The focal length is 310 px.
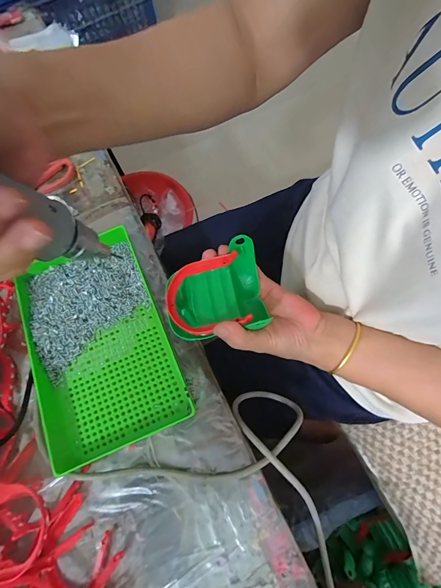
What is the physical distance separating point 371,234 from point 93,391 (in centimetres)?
32.5

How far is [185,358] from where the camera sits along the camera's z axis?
0.371m

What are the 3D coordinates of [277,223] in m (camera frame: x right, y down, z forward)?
(0.097, -0.121, 0.534)

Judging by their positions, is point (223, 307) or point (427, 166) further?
point (223, 307)

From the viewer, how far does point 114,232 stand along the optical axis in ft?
1.293

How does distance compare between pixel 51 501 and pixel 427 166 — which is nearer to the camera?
pixel 427 166

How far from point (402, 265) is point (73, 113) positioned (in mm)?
246

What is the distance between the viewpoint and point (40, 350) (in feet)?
1.167

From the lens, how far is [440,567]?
1.412 ft

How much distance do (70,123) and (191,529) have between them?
36.5cm

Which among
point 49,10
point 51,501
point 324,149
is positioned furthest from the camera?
point 49,10

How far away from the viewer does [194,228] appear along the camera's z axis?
59.1 cm

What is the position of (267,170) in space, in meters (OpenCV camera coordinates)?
(0.189, -0.496, 1.245)

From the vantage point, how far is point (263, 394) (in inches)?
16.71

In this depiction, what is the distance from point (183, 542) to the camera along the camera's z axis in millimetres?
306

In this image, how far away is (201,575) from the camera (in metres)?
0.296

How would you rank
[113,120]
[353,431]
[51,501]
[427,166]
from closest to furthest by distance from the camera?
[427,166], [113,120], [51,501], [353,431]

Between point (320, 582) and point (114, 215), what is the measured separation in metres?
0.801

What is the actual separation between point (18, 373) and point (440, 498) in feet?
1.921

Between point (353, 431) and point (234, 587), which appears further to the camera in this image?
point (353, 431)

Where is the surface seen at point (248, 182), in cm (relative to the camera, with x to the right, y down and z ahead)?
(11.1, -45.1, 125.4)

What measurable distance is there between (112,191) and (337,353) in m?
0.382

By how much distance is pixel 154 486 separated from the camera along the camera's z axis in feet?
1.061
